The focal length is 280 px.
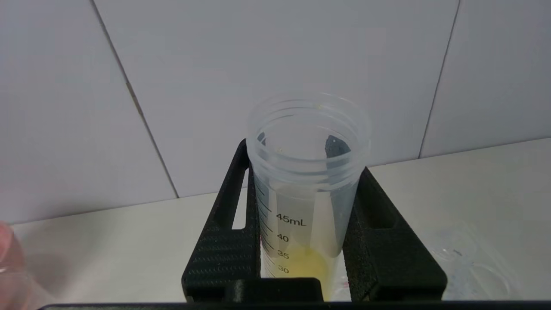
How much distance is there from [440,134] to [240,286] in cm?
45.9

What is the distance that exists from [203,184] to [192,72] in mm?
178

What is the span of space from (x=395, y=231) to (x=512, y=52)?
1.408ft

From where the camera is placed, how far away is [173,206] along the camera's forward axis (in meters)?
0.432

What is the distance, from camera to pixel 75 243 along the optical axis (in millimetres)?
395

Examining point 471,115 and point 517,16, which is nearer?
point 517,16

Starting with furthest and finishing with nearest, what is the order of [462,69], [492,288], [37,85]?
[462,69], [37,85], [492,288]

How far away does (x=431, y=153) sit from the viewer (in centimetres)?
45.1

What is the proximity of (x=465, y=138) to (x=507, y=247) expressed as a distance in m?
0.180

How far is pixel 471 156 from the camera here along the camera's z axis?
1.473ft

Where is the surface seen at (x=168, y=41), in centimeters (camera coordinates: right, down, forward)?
(-11.6, -12.3, 30.7)

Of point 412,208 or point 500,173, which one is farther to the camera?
point 500,173

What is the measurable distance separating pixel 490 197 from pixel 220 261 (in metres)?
0.449

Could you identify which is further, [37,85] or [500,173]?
[500,173]

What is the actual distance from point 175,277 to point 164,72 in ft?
0.809

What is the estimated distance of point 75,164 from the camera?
15.21 inches

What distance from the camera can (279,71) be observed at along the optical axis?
341 mm

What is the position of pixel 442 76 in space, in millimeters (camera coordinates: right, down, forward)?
(229, -102, 370)

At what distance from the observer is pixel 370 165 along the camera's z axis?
450 mm

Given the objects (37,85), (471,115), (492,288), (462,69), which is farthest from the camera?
(471,115)

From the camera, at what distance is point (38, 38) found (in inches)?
11.44

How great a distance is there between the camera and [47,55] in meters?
0.301

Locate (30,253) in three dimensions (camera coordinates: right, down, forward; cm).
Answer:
(-34.2, 14.2, 38.8)
